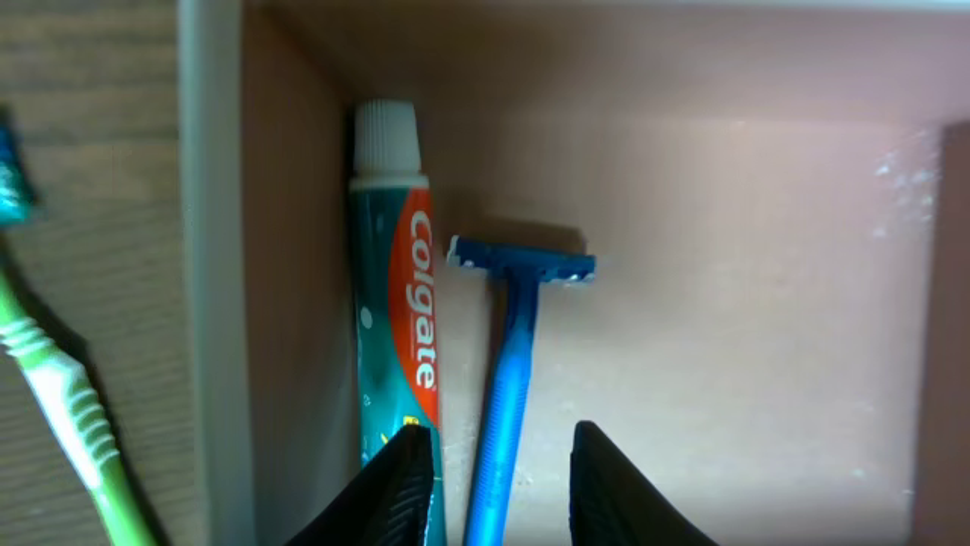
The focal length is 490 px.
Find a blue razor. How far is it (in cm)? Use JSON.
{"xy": [526, 266], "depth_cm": 14.2}
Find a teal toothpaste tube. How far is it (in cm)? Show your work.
Location: (391, 255)
Endpoints: (357, 325), (434, 321)
Size in pixels = √((434 - 357)² + (325 - 321)²) = 77 px
Real size ≈ 2.0 cm
Depth = focal length × real size / size in pixels = 490 × 2.0 / 77 = 12.7 cm
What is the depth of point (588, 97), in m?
0.143
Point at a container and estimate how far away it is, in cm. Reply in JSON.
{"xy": [732, 135], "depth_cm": 15.2}
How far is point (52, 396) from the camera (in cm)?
13.2
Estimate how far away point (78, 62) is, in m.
0.134
